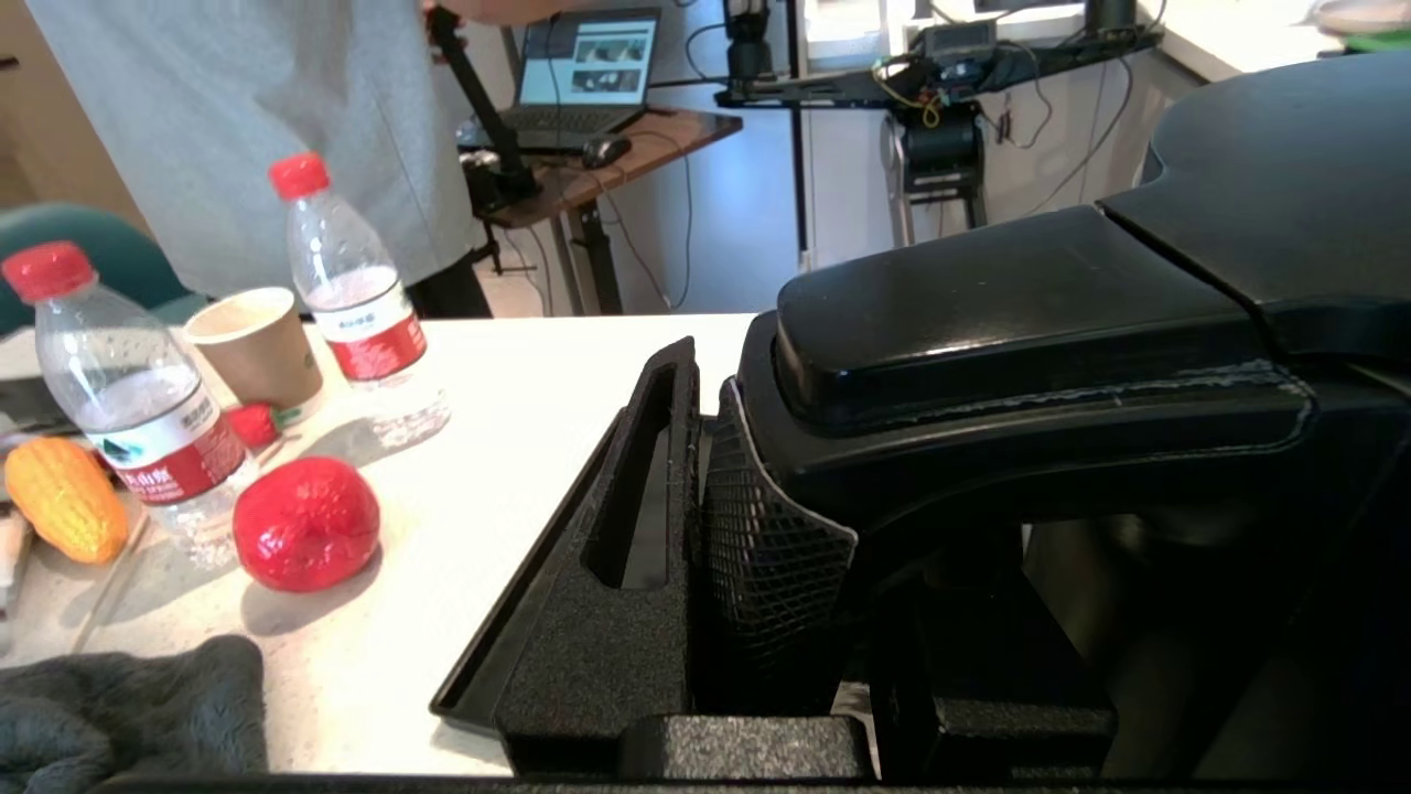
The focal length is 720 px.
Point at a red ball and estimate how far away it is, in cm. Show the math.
Pixel: (305, 511)
Edges: (285, 463), (327, 586)
Apparent span = √((327 − 285)² + (586 − 463)²) = 130 px
True span ≈ 7.6 cm
Distance = focal length × true span ÷ apparent span = 720 × 7.6 ÷ 130 = 42.1 cm
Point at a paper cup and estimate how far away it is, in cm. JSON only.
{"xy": [247, 338], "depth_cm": 53.2}
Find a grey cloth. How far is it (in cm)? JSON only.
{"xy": [105, 712], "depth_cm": 37.5}
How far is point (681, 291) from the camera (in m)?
1.93
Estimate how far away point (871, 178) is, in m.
1.65
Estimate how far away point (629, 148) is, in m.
1.25
